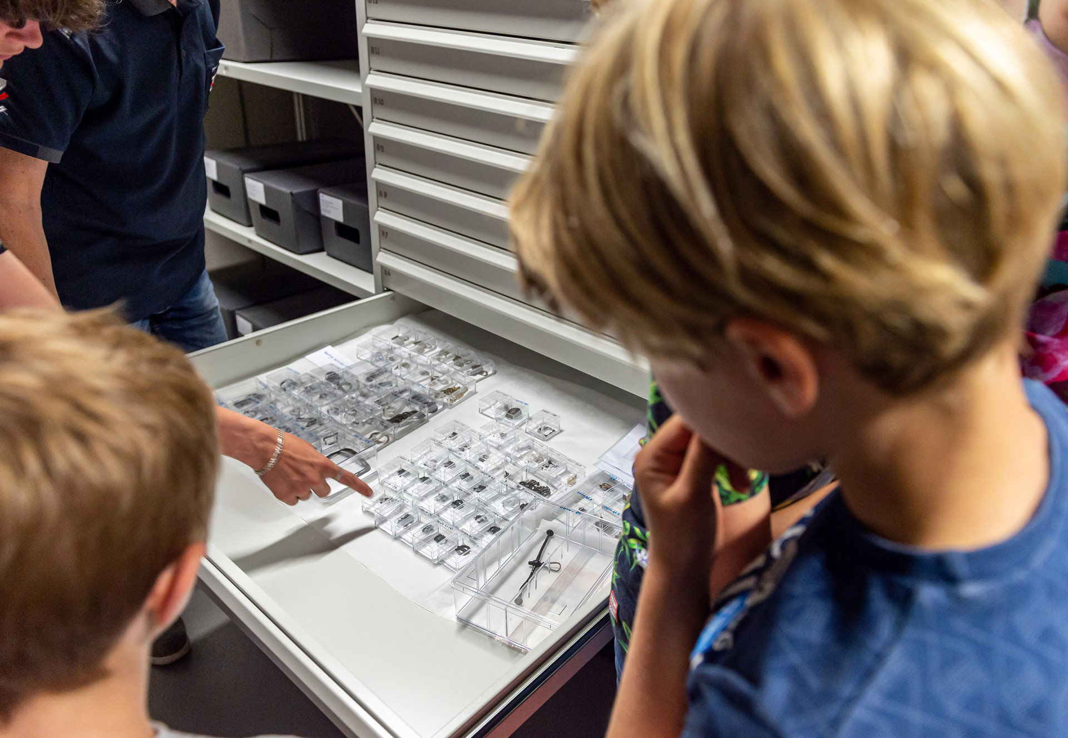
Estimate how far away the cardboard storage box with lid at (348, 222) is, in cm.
154.4
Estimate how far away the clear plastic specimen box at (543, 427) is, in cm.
120.0
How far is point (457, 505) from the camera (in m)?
1.001
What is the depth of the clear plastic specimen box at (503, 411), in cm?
124.1
